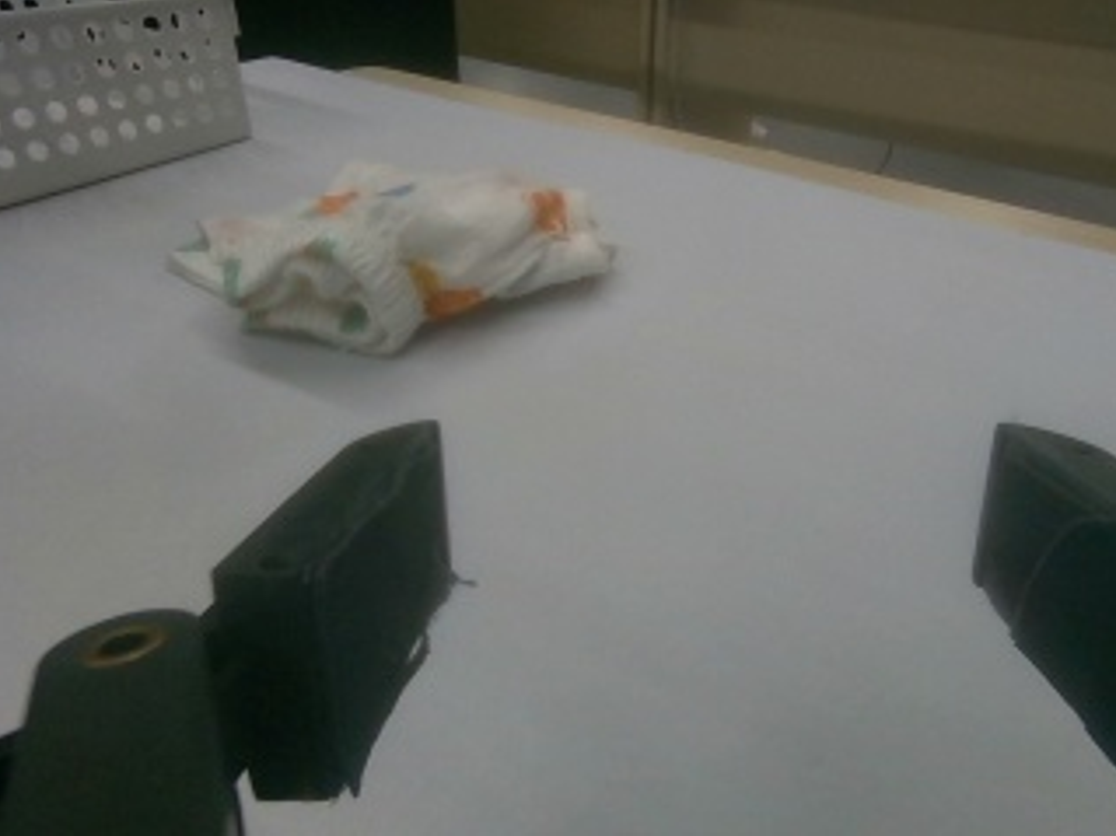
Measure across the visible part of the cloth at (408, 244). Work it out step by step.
Actual size: about 12.9 cm
Opposite edges: (241, 308), (555, 189)
Size in the image = sqrt((555 - 241)^2 + (308 - 189)^2) = 336 px
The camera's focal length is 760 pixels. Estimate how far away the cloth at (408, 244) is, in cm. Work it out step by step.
Depth = focal length * actual size / size in the image = 760 * 12.9 / 336 = 29.2 cm
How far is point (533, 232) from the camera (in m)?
0.304
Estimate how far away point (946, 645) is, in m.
0.192
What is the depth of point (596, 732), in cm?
17.0
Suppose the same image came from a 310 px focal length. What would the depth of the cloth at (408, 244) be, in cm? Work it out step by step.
Depth = focal length * actual size / size in the image = 310 * 12.9 / 336 = 11.9 cm
